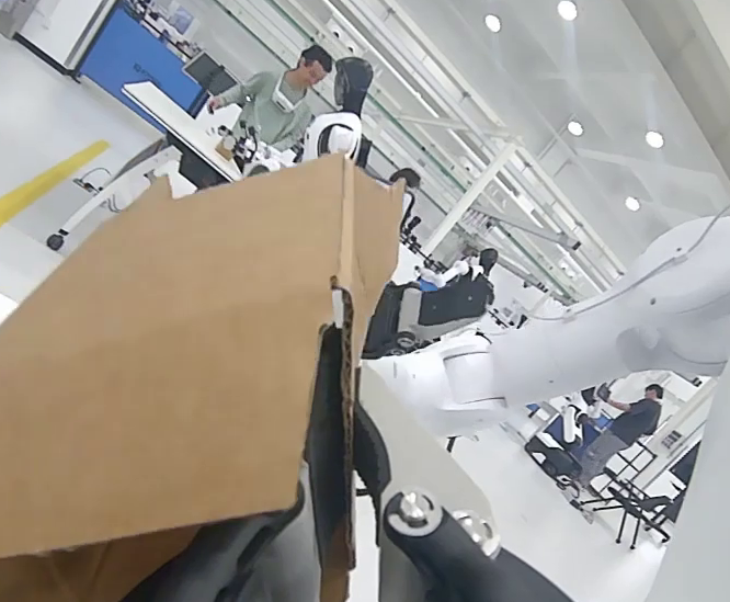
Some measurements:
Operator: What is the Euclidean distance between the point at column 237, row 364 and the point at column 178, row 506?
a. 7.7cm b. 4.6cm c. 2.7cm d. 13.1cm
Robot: c. 2.7cm
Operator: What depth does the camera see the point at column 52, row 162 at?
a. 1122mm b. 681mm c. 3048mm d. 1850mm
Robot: c. 3048mm
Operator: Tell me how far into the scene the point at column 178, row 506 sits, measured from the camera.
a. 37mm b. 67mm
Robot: b. 67mm
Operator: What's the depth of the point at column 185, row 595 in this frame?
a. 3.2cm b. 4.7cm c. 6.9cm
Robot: c. 6.9cm
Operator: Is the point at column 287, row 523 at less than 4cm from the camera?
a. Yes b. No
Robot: b. No
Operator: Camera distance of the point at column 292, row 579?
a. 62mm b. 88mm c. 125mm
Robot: b. 88mm
